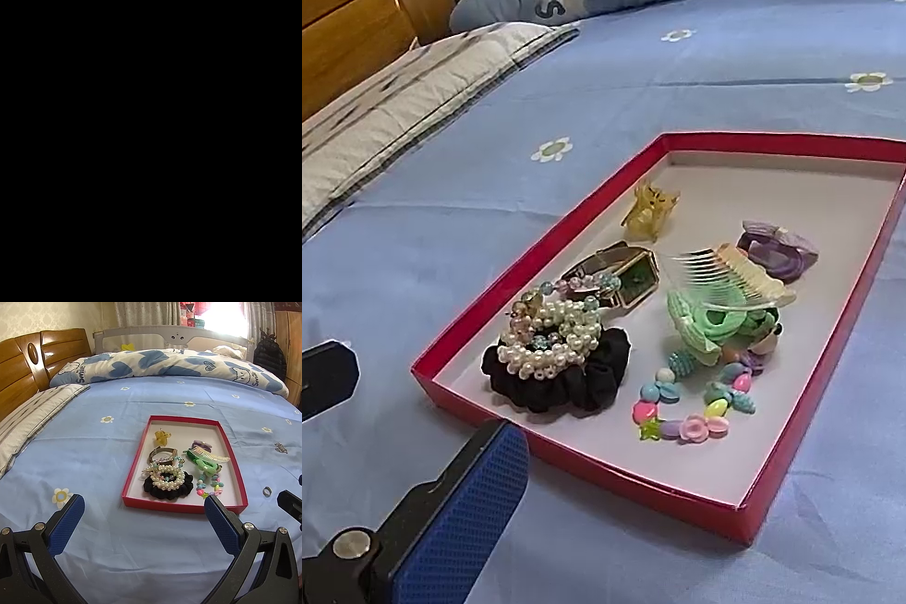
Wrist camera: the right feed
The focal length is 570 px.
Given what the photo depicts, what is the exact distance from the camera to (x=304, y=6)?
3.016 feet

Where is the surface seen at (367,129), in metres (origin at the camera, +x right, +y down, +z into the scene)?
(-0.342, -0.226, 0.723)

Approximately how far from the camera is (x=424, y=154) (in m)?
0.705

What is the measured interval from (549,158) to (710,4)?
476mm

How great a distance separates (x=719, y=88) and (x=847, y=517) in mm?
474

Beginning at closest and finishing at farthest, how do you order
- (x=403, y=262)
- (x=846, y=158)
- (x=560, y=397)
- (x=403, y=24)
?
1. (x=560, y=397)
2. (x=846, y=158)
3. (x=403, y=262)
4. (x=403, y=24)

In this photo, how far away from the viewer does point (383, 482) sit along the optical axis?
28.9cm

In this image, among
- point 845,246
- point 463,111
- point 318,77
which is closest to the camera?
point 845,246

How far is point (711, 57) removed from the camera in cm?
63.3

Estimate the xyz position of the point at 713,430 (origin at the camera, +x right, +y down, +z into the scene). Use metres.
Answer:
(0.047, 0.057, 0.246)

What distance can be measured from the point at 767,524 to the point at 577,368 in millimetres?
121

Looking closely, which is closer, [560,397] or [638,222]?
[560,397]

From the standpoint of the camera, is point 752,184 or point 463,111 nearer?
point 752,184

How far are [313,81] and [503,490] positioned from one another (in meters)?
1.141

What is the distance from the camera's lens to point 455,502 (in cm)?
9.1

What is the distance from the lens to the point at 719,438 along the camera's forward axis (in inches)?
9.67

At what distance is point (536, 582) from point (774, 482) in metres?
0.108

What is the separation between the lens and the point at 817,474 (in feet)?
0.697

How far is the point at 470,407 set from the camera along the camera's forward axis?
279 millimetres

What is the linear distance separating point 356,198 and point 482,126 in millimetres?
190

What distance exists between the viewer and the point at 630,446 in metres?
0.261

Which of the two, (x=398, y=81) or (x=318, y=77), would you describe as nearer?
(x=398, y=81)

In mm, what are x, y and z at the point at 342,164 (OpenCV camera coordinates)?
(-357, -168, 687)
